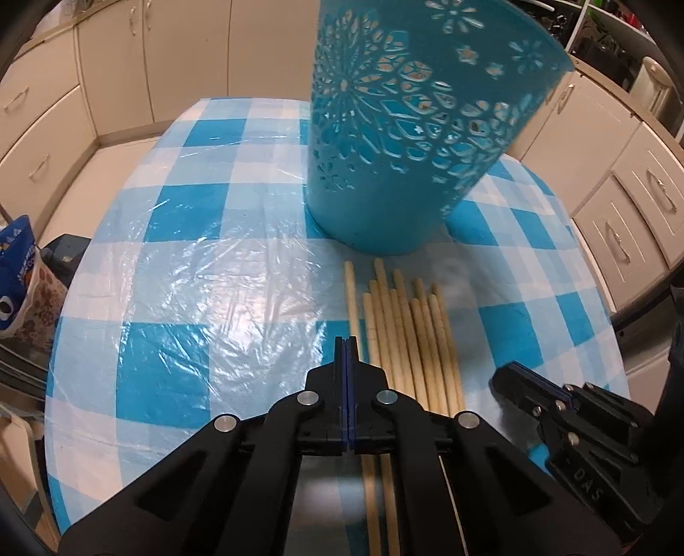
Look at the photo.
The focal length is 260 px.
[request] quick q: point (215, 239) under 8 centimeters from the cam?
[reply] Nope
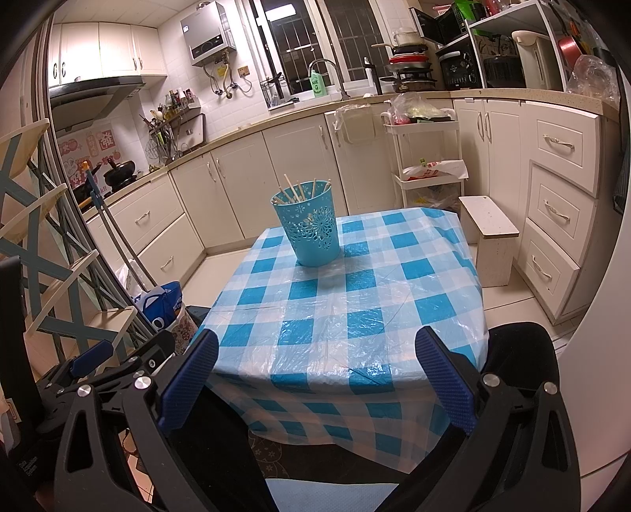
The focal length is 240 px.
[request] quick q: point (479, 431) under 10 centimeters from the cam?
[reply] Yep
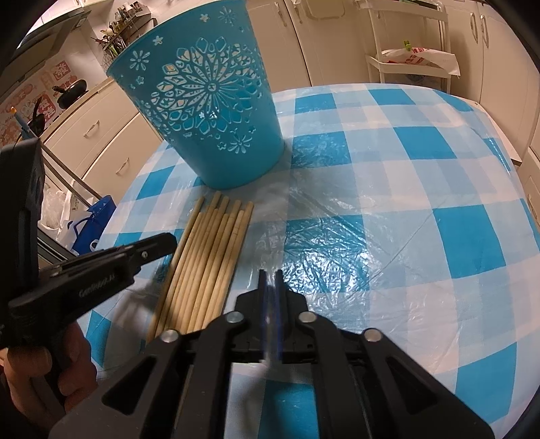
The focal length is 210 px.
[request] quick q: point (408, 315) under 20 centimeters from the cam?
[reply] Yep
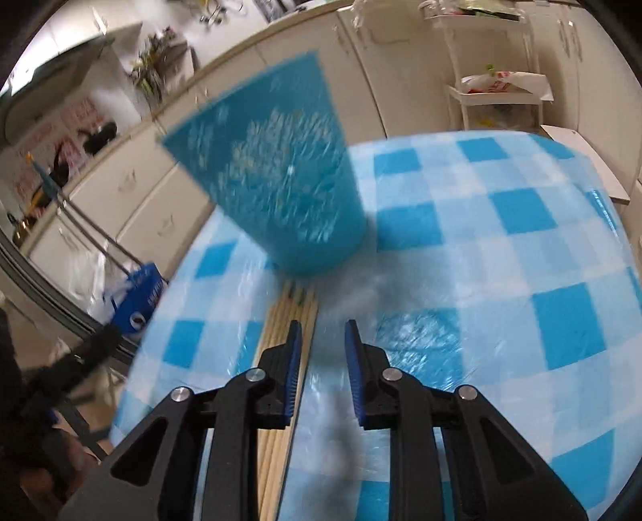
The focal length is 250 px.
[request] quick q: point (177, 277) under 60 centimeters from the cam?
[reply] Yep
